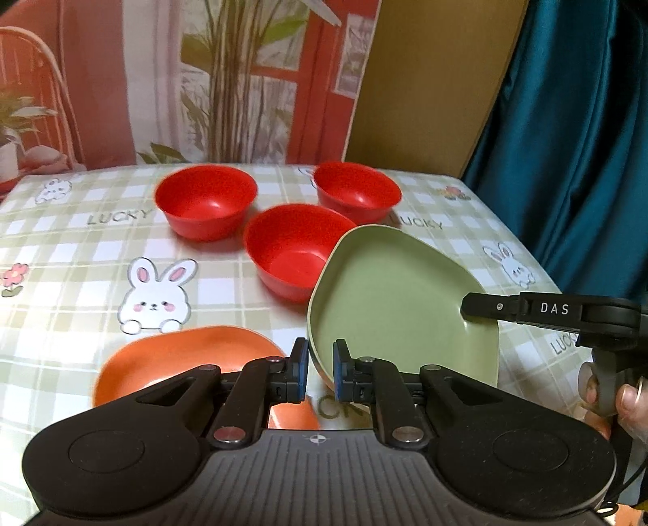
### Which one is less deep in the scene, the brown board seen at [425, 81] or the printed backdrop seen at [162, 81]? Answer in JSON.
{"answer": "printed backdrop"}

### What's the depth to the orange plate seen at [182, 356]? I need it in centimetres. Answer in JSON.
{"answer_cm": 20.2}

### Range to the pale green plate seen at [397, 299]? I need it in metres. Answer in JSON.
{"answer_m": 0.216}

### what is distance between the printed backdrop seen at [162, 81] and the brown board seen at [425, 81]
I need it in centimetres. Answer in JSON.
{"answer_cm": 46.4}

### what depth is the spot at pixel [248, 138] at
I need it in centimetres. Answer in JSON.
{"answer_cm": 48.8}

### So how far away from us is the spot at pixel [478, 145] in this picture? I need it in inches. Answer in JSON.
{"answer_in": 22.6}

